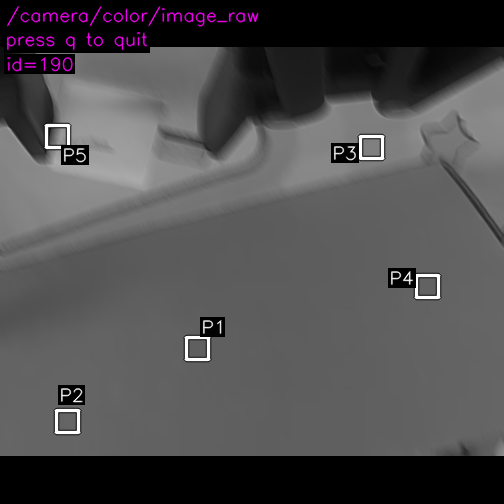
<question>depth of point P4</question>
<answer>Approx. 164 mm.</answer>
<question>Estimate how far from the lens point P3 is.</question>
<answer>Approx. 206 mm.</answer>
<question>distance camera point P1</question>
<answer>Approx. 160 mm.</answer>
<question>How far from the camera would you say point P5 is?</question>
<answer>Approx. 128 mm.</answer>
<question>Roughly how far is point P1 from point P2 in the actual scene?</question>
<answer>Approx. 45 mm.</answer>
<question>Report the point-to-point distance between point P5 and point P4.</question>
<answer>Approx. 116 mm.</answer>
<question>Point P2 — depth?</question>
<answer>Approx. 146 mm.</answer>
